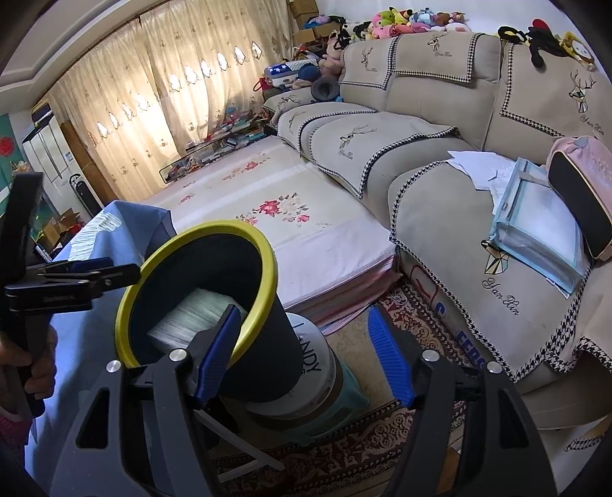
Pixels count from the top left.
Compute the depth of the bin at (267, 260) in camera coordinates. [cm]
Depth: 23.7 centimetres.
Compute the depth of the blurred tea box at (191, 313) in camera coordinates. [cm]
Depth: 29.5 centimetres.
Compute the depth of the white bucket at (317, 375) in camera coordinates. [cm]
Depth: 37.8 centimetres.
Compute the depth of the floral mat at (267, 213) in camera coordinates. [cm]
Depth: 118.4 centimetres.
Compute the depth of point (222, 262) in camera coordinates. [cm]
Depth: 34.3 centimetres.
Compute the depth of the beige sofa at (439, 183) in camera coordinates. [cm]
Depth: 56.3 centimetres.
